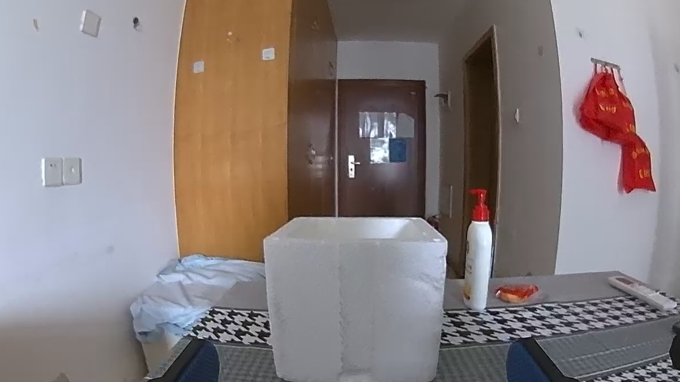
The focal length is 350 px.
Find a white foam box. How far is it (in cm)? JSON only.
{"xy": [354, 288], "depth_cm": 33.4}
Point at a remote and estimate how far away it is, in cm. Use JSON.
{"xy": [628, 285], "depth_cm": 57.5}
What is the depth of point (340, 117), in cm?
391.1
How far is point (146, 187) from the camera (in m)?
1.30
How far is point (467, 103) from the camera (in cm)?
279.2
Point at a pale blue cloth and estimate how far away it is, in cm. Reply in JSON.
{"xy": [190, 285], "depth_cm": 135.4}
